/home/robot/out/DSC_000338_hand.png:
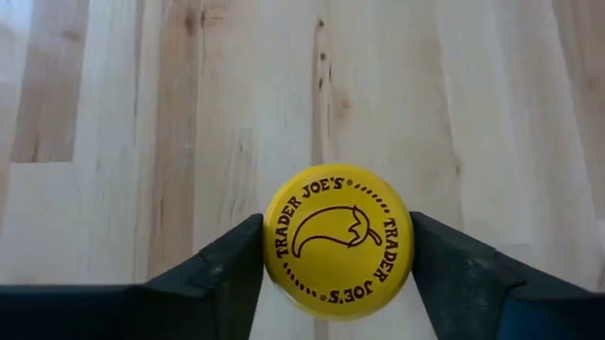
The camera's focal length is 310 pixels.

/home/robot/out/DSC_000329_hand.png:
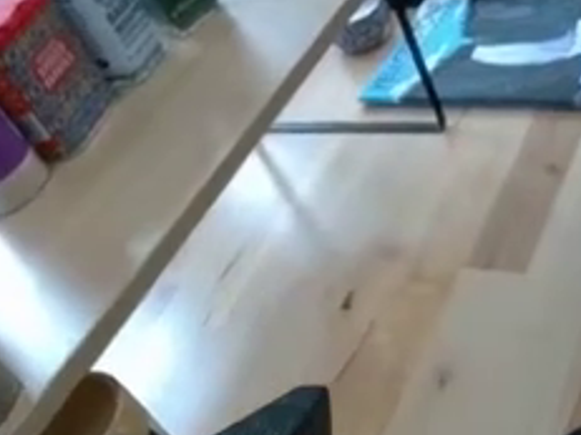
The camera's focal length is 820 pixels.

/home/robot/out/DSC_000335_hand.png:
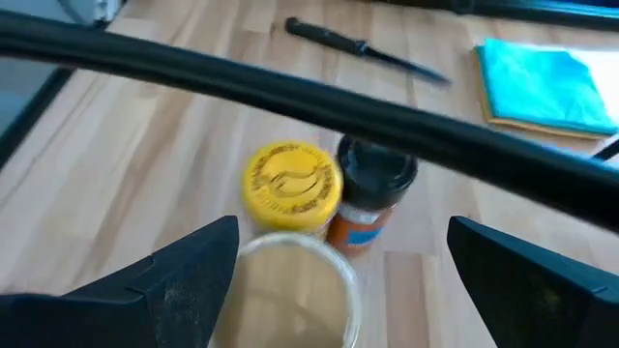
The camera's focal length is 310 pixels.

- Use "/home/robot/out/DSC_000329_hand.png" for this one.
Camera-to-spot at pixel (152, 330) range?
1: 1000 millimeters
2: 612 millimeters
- 2: 612 millimeters
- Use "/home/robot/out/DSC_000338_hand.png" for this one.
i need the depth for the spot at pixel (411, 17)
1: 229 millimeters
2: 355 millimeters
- 1: 229 millimeters
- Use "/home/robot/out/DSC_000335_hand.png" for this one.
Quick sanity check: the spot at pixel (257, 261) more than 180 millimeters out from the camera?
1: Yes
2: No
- 2: No
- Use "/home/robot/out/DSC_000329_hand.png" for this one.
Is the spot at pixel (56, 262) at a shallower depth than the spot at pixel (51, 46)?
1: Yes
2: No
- 1: Yes
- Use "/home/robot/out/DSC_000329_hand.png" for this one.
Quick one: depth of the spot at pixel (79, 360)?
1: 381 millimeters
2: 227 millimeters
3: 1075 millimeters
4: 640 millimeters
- 1: 381 millimeters
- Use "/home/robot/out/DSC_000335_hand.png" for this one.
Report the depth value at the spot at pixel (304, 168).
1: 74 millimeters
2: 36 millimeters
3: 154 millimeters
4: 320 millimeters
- 3: 154 millimeters
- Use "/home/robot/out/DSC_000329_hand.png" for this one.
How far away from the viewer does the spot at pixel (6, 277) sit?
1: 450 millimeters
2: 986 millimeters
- 1: 450 millimeters
